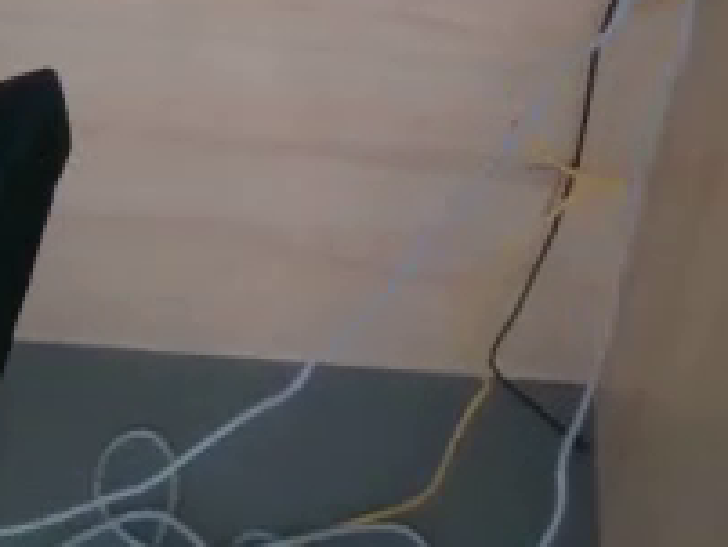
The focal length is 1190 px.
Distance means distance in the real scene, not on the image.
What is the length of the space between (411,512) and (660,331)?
0.368 m

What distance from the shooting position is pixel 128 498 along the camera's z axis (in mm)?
1262

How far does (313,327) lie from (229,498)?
0.197 m

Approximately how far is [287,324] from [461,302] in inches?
7.67

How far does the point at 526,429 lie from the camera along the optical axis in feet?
4.249

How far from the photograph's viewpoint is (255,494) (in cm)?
126.2

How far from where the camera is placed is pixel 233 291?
50.78 inches

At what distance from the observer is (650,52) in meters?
0.988

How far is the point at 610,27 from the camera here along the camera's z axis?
97.4 cm

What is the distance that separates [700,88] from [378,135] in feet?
1.029

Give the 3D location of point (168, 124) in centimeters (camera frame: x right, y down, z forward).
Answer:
(-18.1, -13.9, 112.7)

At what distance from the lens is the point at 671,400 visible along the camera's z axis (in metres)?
0.964

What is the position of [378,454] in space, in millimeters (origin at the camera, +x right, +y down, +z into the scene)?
(18, 188, 1282)

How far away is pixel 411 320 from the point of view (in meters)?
1.294

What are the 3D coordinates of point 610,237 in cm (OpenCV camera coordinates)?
(24.1, -3.5, 115.4)

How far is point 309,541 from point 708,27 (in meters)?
0.647

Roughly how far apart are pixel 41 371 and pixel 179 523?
0.808ft

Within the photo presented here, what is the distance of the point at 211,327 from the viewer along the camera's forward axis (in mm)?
1341
